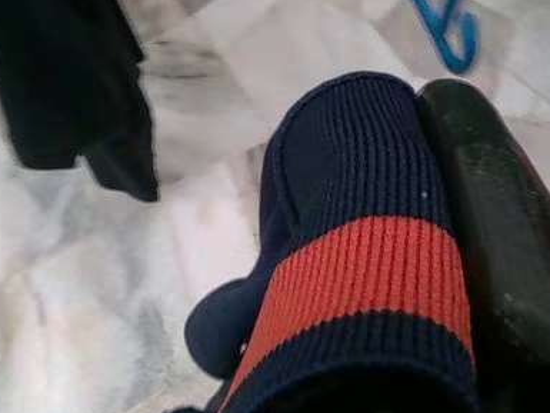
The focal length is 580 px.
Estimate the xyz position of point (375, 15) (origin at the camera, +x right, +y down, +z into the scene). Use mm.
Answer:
(209, -400, 1174)

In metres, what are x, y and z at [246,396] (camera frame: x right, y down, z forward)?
(-0.004, 0.025, 0.081)

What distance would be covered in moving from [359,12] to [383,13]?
5.1 cm

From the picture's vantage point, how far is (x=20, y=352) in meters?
0.914

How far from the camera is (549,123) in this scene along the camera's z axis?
3.386ft

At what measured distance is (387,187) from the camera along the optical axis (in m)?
0.065

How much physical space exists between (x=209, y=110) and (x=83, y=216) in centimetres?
28.6

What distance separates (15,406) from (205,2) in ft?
2.666

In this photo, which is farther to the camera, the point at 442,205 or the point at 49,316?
the point at 49,316

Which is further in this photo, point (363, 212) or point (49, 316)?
point (49, 316)

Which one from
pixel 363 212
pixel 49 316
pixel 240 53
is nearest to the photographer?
pixel 363 212

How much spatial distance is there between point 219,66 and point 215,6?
0.538 feet

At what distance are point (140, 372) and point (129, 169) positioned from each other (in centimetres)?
30.4

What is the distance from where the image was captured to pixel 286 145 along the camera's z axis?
8.9 centimetres

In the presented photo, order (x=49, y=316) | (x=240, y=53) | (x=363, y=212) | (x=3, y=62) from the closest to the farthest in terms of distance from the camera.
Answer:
(x=363, y=212) → (x=3, y=62) → (x=49, y=316) → (x=240, y=53)

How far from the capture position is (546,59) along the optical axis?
1.099 metres

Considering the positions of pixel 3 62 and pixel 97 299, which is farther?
pixel 97 299

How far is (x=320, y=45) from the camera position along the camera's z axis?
3.754 ft

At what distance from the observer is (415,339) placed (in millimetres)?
72

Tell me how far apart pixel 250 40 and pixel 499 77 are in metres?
0.498

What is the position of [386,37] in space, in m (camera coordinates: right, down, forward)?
(0.227, -0.342, 1.145)

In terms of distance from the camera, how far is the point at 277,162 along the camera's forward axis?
0.293 feet

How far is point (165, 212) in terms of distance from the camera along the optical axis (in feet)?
3.272
